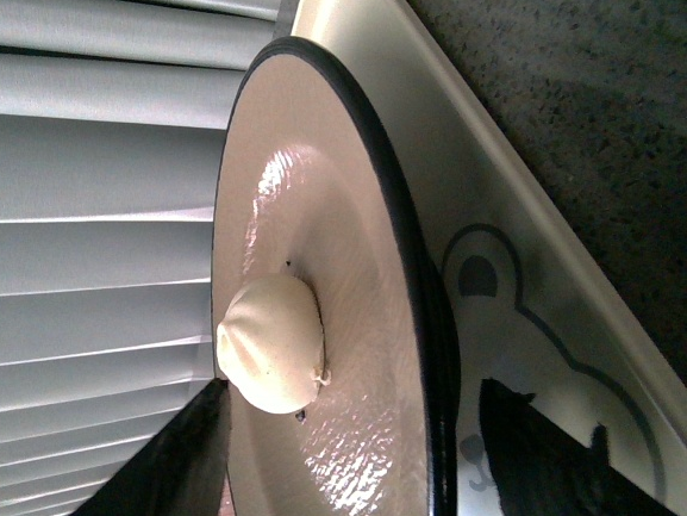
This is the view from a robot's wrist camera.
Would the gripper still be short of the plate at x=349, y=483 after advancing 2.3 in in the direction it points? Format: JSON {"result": false}
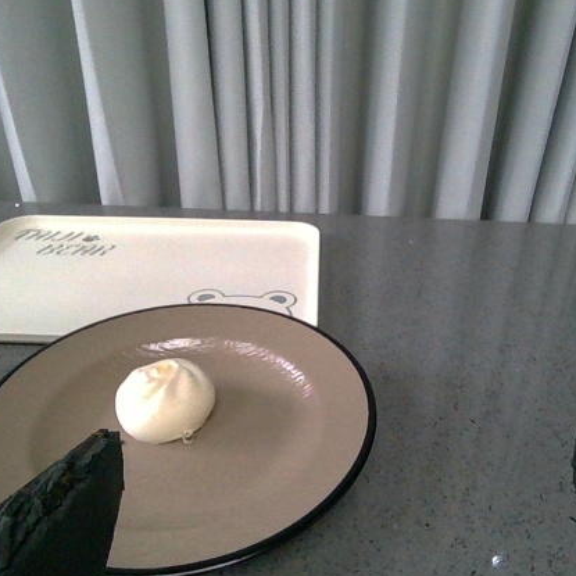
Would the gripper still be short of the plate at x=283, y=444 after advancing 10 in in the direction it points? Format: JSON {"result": false}
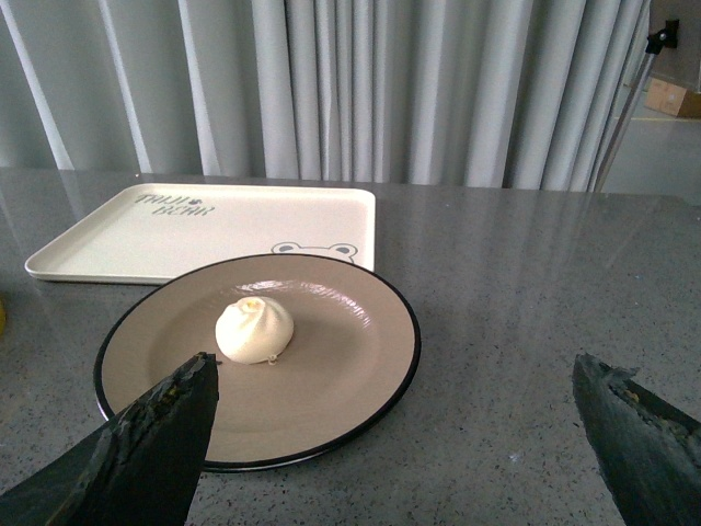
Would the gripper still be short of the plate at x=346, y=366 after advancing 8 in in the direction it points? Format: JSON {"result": false}
